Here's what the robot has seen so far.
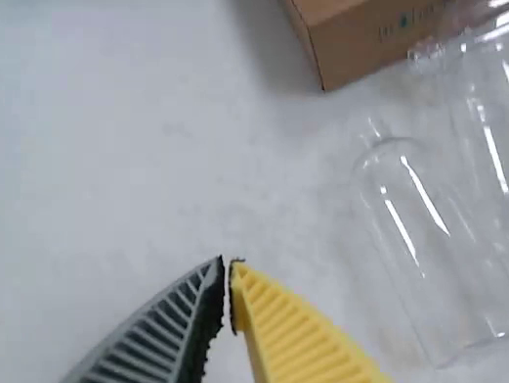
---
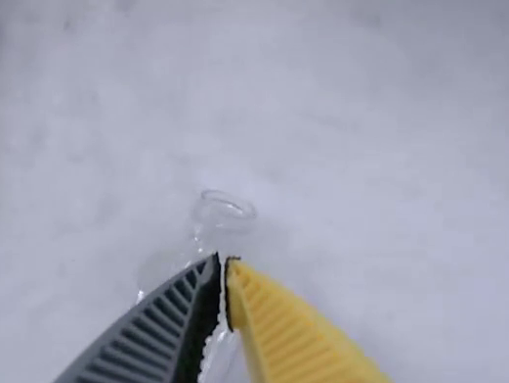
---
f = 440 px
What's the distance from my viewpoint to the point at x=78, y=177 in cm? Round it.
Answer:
18 centimeters
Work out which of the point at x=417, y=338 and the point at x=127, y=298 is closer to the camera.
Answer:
the point at x=417, y=338
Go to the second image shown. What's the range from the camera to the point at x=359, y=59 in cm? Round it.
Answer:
14 centimeters
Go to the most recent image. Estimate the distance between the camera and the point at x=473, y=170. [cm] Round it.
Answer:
13 centimeters
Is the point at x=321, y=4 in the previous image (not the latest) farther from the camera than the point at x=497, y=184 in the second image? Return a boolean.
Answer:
true
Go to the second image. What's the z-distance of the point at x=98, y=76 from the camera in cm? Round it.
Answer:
17 centimeters
